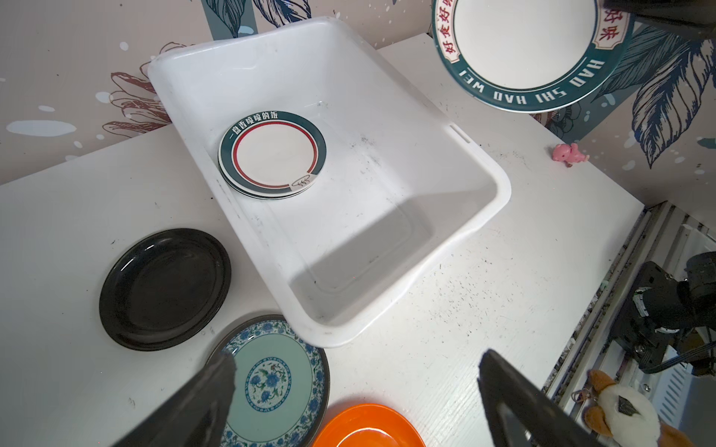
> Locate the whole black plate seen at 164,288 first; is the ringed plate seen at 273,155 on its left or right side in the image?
right
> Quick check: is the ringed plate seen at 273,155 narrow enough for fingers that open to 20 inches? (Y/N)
Y
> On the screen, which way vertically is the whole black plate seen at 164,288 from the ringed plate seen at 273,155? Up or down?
down
